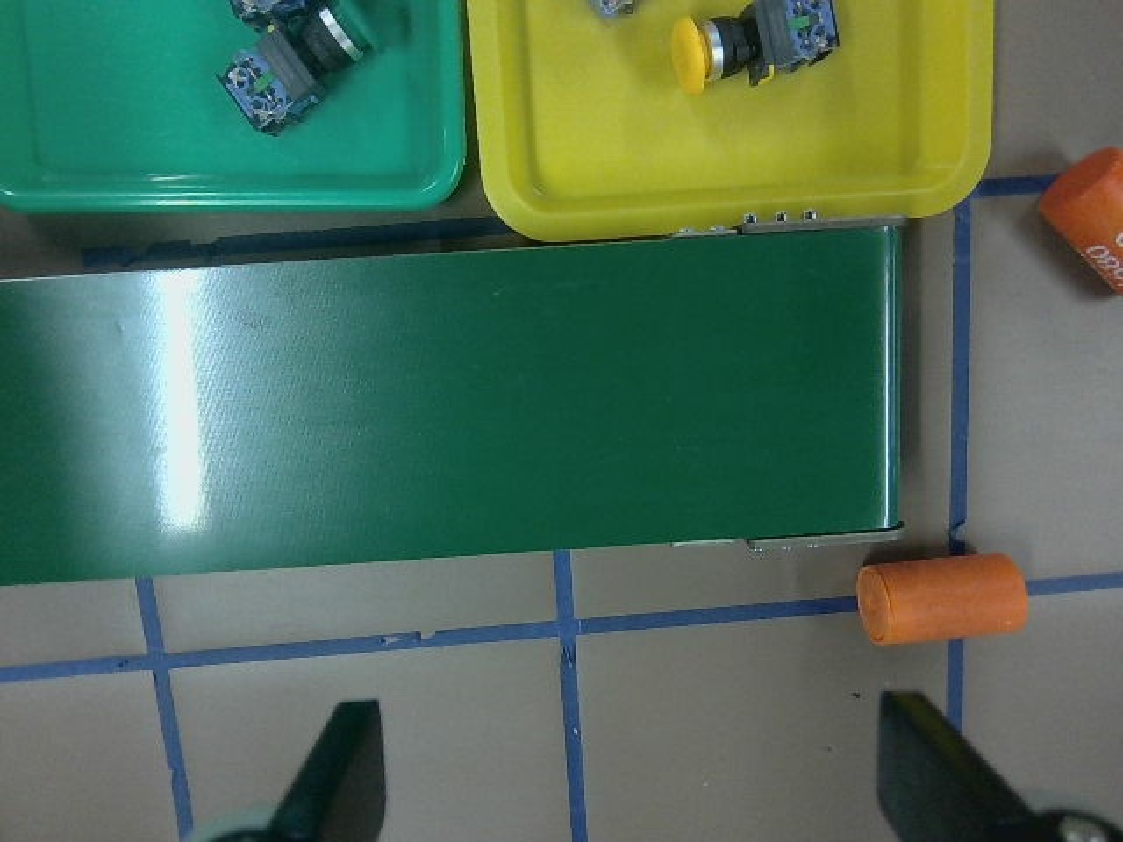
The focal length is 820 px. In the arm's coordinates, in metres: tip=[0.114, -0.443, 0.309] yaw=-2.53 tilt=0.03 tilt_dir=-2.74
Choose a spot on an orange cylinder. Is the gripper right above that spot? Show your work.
Orange cylinder: at (969, 595)
Spot straight below the gripper: (577, 487)
Offset right in the image ~ 0.219 m
Offset up in the image ~ -0.076 m
Image right, in the arm's axes = (cos(yaw), sin(yaw)) = (cos(-2.53), sin(-2.53)) = (-0.819, -0.574)
Image up, in the arm's axes = (-sin(yaw), cos(yaw)) = (0.574, -0.819)
Move = offset right * image right + offset up * image up = 0.219 * (-0.819, -0.574) + (-0.076) * (0.574, -0.819) = (-0.223, -0.063) m
Target = tip + move = (0.114, -0.443) + (-0.223, -0.063) = (-0.109, -0.506) m
Distance to move = sqrt((-0.223)**2 + (-0.063)**2) = 0.232 m
Lined up (within 0.02 m)? 0.232 >= 0.02, so no
